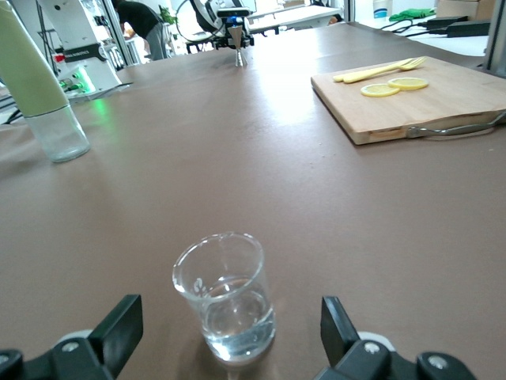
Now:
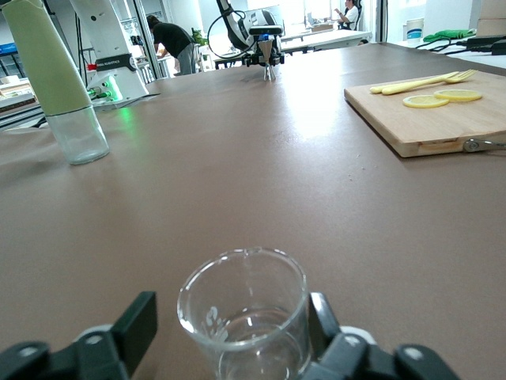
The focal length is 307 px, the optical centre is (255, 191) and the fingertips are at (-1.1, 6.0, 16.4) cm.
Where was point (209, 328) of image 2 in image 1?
[196, 293]
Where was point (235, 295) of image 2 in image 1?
[214, 269]
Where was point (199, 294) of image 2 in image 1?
[188, 269]
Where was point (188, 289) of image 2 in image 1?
[179, 265]
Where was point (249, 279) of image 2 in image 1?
[224, 257]
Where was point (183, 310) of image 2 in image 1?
[176, 279]
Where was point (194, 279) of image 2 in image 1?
[183, 258]
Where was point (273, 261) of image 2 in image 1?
[241, 242]
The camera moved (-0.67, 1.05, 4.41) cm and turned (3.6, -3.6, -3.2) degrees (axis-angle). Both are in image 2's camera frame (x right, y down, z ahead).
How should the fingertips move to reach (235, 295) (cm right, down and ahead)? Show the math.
Same point in image 1: (214, 269)
Lens distortion: small
With the camera's turn undone = (214, 269) rotated by (-3.6, 3.6, 3.2) degrees = (228, 287)
Disparity in y = 287 - 295 = -8 px, too small to triangulate
Estimated depth ≈ 17.5 cm
Right of the camera = (x - centre x) × depth / focal length = (235 - 255) × 17.5 / 307 = -1.1 cm
Down from the camera = (y - centre y) × depth / focal length = (295 - 191) × 17.5 / 307 = 5.9 cm
From the fingertips = (right, down, depth) - fingertips = (-1.1, 5.9, 17.5) - (-1.1, 6.0, 16.4) = (0.0, -0.1, 1.1) cm
If I closed now, would that point be between the fingertips? maybe
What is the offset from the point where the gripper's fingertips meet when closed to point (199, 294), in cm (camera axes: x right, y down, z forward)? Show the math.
Same point in image 1: (188, 269)
Lens distortion: small
With the camera's turn undone = (188, 269) rotated by (-3.6, 3.6, 3.2) degrees = (202, 285)
Disparity in y = 285 - 294 = -9 px, too small to triangulate
Estimated depth ≈ 15.9 cm
Right of the camera = (x - centre x) × depth / focal length = (199 - 255) × 15.9 / 307 = -2.9 cm
Down from the camera = (y - centre y) × depth / focal length = (294 - 191) × 15.9 / 307 = 5.3 cm
From the fingertips = (right, down, depth) - fingertips = (-2.9, 5.3, 15.9) - (-1.1, 6.0, 16.4) = (-1.8, -0.7, -0.5) cm
If I closed now, would that point be between the fingertips? yes
